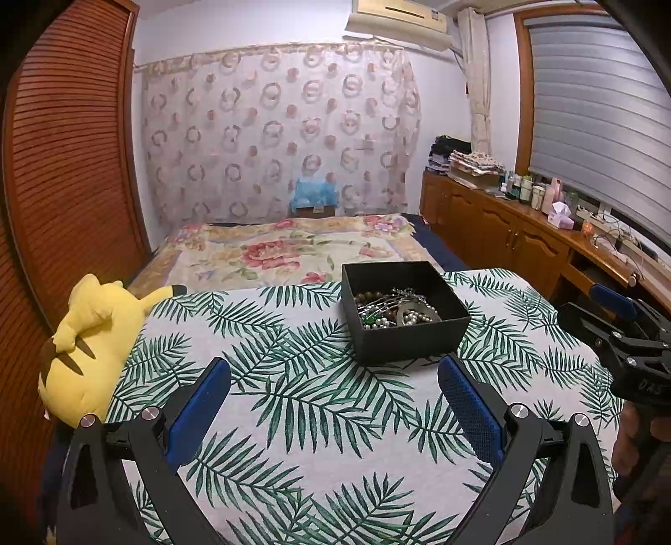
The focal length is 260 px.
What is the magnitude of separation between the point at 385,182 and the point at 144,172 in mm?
2080

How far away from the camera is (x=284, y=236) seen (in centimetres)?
127.8

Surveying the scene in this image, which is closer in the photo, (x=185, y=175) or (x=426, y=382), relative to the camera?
(x=426, y=382)

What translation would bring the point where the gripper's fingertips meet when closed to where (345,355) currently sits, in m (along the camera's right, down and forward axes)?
(0.012, 0.045, 0.156)

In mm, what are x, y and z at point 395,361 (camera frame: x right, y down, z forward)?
(68, 85, 278)

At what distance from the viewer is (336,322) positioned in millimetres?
334

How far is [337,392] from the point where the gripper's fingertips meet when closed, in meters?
0.136

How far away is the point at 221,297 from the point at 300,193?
1.794 meters

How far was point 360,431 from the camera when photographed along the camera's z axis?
20.9 centimetres

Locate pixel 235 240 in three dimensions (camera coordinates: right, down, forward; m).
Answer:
(-0.511, -0.230, 1.249)

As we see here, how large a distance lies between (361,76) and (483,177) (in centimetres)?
123.1

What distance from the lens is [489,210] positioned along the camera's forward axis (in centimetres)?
139.2

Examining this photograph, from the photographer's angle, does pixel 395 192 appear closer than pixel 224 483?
No

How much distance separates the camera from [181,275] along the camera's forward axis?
89.6cm

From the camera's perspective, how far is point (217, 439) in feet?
0.624

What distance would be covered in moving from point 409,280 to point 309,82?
6.466 feet

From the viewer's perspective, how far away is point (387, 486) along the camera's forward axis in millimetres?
162

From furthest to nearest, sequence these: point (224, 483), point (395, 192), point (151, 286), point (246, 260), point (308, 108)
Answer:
point (395, 192), point (308, 108), point (246, 260), point (151, 286), point (224, 483)

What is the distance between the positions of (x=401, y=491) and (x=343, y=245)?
111.7 centimetres

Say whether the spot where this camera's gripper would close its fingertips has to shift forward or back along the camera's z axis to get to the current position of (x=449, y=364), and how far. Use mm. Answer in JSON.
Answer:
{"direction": "back", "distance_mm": 31}

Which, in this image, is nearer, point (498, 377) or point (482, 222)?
point (498, 377)

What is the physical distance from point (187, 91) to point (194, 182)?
0.799 meters

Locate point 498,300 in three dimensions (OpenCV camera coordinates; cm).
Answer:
(27.7, 2.5, 37.6)

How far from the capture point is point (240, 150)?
5.627 feet

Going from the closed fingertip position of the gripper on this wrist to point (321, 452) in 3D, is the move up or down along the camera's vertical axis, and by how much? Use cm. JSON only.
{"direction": "down", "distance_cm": 11.0}

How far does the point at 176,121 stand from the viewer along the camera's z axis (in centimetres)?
143.8

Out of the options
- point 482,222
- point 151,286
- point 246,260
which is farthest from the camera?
point 482,222
